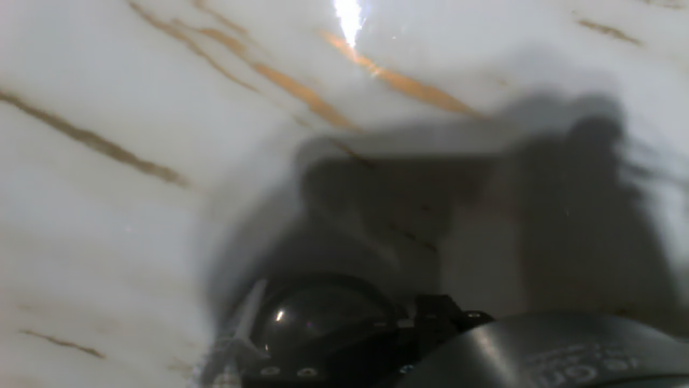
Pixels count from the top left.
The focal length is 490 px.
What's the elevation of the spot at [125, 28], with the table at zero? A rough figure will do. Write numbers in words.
zero centimetres
